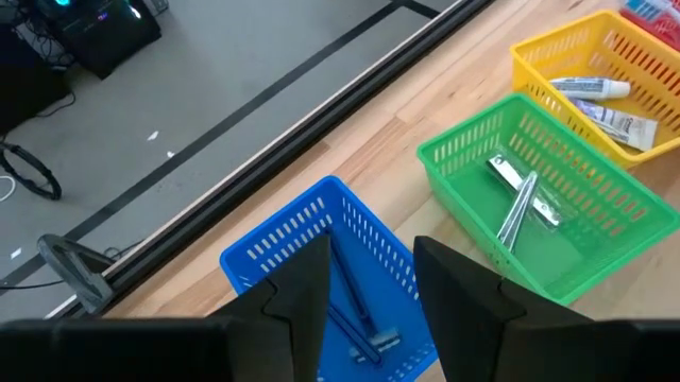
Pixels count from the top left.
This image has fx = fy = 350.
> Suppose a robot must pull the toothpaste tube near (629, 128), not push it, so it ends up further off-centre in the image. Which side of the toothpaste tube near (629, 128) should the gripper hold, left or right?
Right.
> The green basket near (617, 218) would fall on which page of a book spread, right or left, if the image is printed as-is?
Right.
